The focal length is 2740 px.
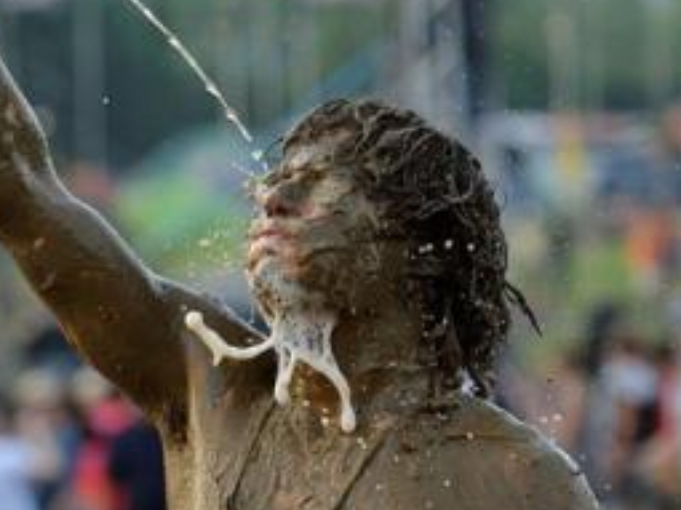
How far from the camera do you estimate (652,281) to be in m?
21.1

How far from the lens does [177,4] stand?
4970 centimetres

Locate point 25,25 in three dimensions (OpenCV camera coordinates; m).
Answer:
(-5.46, -3.98, 47.38)

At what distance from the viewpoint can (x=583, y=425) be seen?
14.6 metres

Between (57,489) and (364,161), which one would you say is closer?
(364,161)

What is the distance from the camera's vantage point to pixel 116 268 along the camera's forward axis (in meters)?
3.23

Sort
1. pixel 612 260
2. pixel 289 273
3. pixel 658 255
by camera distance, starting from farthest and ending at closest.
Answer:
pixel 612 260
pixel 658 255
pixel 289 273

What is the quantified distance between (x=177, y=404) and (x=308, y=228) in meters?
0.31

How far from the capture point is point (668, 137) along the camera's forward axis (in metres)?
20.2

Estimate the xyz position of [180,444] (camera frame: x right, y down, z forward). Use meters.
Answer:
(-0.19, 0.23, 3.27)

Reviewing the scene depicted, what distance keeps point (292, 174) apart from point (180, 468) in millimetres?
377

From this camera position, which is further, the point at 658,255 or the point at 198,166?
the point at 198,166

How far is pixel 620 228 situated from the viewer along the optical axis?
85.0 feet

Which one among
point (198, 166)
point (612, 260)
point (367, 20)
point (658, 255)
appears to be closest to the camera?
point (658, 255)

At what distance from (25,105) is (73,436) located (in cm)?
1119

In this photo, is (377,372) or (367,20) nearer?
(377,372)

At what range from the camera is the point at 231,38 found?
125 feet

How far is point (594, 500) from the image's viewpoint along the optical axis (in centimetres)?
314

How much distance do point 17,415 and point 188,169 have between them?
19276 millimetres

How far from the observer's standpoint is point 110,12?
158ft

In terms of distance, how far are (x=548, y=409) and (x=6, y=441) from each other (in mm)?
9223

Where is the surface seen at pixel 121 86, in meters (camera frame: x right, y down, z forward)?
(-4.09, -3.14, 51.06)

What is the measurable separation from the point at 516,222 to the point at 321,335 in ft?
3.39
